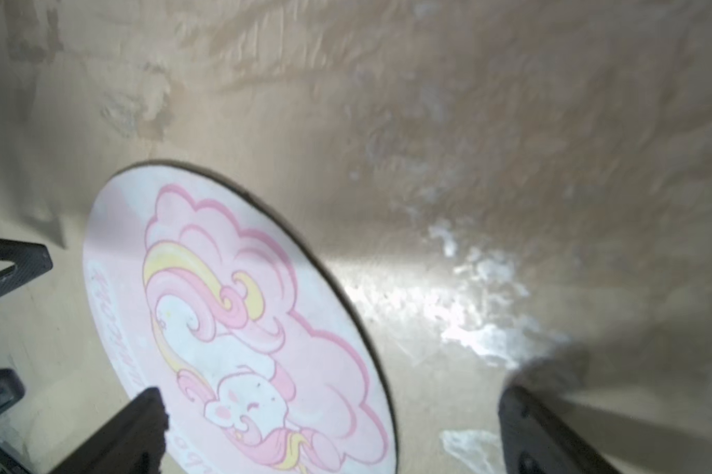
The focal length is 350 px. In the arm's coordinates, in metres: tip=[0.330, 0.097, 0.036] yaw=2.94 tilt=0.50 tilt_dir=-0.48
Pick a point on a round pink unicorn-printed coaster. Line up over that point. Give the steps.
Round pink unicorn-printed coaster: pixel (227, 325)
Where the gripper would land: (373, 350)
Offset right in the image ≈ -0.068 m
Offset up in the image ≈ -0.014 m (as if seen from straight overhead; perspective puts the point's pixel above the landing spot)
Image right, in the arm's axes = (cos(yaw), sin(yaw)) = (cos(2.94), sin(2.94)) = (-0.980, 0.200)
Image up, in the arm's axes = (-sin(yaw), cos(yaw)) = (-0.200, -0.980)
Move = offset right × image right + offset up × image up = -0.068 × (-0.980, 0.200) + (-0.014) × (-0.200, -0.980) = (0.069, 0.000) m
Target = tip + move = (0.330, 0.097) + (0.069, 0.000) = (0.399, 0.097) m
Distance to move = √(0.069² + 0.000²) = 0.069 m
Already lined up (within 0.02 m)? 0.069 ≥ 0.02, so no
